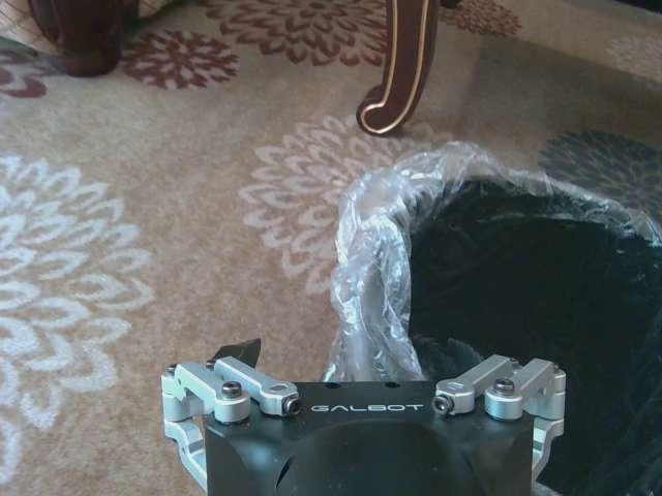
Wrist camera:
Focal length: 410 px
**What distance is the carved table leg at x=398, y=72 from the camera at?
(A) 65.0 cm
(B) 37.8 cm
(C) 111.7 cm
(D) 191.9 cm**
(A)

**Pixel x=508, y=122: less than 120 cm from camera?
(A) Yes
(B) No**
(A)

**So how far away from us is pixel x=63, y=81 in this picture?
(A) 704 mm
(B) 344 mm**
(A)

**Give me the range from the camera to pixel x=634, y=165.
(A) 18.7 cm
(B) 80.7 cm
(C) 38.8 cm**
(B)

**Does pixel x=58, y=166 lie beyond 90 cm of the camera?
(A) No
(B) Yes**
(A)

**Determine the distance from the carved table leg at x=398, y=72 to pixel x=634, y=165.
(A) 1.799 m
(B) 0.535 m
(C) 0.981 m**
(B)

